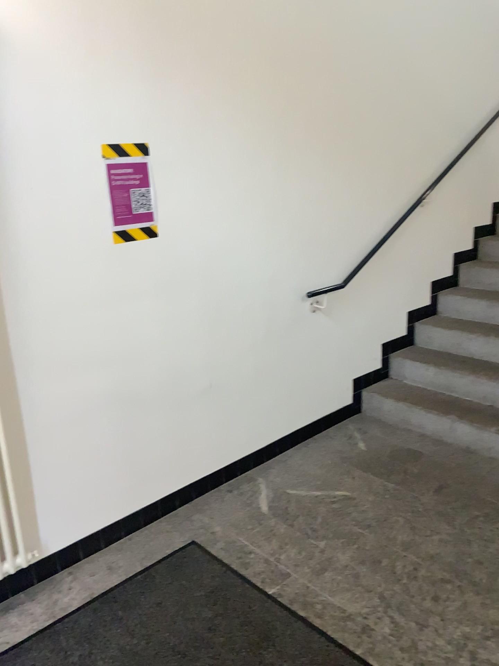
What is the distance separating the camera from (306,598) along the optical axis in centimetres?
202

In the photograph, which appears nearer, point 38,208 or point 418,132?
point 38,208

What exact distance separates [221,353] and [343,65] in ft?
5.43

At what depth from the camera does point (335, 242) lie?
313cm

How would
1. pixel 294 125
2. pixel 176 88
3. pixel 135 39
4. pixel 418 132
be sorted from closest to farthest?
pixel 135 39
pixel 176 88
pixel 294 125
pixel 418 132

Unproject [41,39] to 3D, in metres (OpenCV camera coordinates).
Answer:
(-0.70, -0.96, 1.86)

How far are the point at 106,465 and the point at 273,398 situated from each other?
1.00 meters

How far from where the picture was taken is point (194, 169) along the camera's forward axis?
2383mm

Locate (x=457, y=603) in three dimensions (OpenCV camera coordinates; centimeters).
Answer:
(74, 99, 197)

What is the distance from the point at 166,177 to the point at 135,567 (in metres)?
1.58

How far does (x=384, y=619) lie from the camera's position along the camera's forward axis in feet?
6.28

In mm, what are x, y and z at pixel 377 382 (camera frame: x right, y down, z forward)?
(828, 365, 3568)

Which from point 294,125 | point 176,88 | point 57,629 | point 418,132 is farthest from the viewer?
point 418,132

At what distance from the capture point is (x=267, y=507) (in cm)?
259

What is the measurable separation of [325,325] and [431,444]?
2.92 ft

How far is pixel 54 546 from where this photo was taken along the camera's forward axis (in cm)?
220

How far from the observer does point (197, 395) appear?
8.57 ft

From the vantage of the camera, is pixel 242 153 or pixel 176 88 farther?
pixel 242 153

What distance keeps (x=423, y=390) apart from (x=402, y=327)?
560mm

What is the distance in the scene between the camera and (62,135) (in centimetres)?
196

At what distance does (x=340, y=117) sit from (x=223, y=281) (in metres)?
1.16

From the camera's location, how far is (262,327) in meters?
2.83

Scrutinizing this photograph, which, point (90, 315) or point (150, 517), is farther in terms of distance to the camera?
point (150, 517)
